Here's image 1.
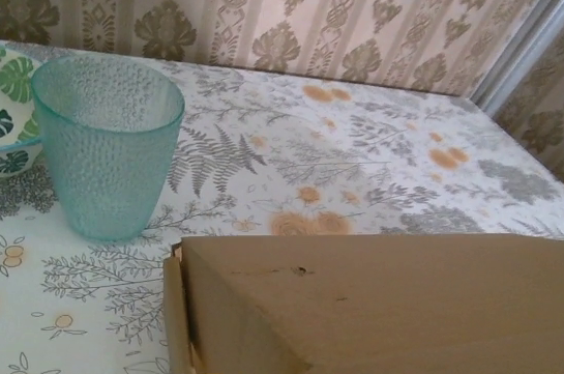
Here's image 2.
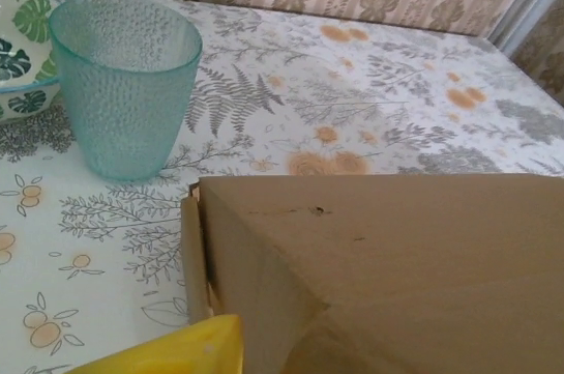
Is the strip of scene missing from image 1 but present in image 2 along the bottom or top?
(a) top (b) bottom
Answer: b
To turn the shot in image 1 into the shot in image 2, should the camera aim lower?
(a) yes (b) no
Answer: a
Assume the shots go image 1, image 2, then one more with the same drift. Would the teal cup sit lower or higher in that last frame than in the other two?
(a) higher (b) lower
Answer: a
